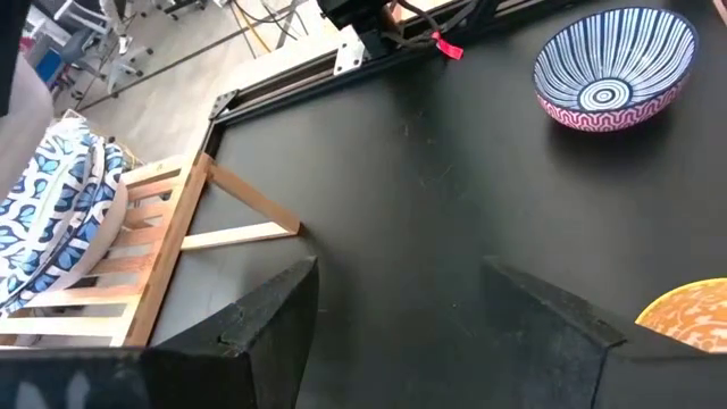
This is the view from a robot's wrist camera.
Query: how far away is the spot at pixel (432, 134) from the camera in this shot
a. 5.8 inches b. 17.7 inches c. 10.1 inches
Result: b.
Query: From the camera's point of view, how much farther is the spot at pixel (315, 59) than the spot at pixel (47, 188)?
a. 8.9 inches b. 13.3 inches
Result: b.
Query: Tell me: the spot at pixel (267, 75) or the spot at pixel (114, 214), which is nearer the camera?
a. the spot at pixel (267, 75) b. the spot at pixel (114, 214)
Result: b.
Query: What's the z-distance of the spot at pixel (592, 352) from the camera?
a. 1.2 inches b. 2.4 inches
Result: b.
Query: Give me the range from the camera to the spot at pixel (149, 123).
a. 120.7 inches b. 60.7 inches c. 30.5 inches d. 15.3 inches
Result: a.
